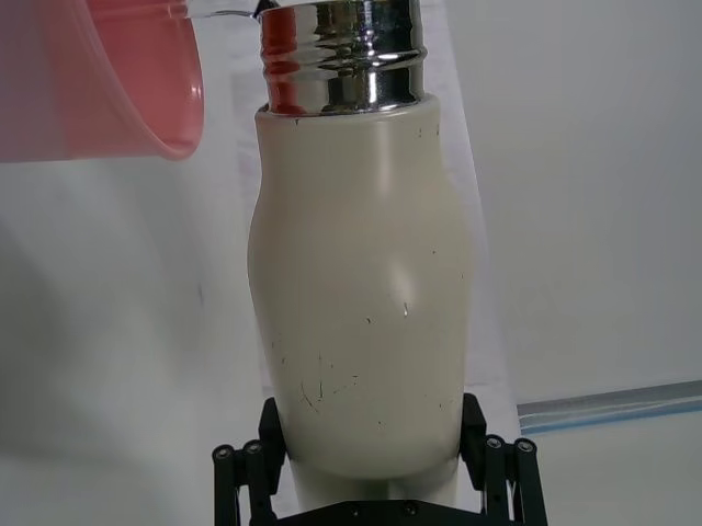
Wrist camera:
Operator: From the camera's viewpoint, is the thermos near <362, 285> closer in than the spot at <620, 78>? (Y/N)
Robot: Y
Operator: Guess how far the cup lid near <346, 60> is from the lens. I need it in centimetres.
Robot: 10.3
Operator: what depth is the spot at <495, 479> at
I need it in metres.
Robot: 0.141
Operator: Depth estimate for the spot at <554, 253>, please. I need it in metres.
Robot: 0.710
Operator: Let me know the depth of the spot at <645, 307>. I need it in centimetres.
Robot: 72.1
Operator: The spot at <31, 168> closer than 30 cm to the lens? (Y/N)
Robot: Y
